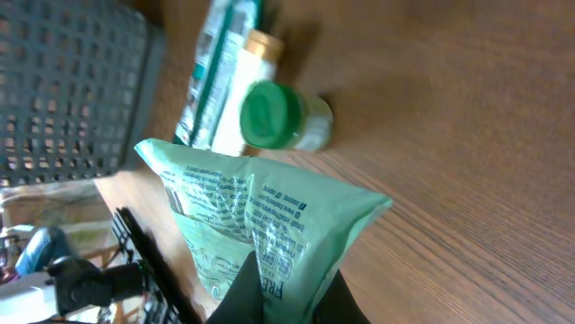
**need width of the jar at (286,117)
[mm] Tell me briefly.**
The jar at (286,117) measures 58 millimeters across.

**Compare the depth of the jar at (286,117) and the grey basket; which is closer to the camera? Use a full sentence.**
Measured from the camera, the closer of the jar at (286,117) and the grey basket is the jar.

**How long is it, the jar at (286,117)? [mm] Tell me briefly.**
At its longest, the jar at (286,117) measures roughly 98 millimeters.

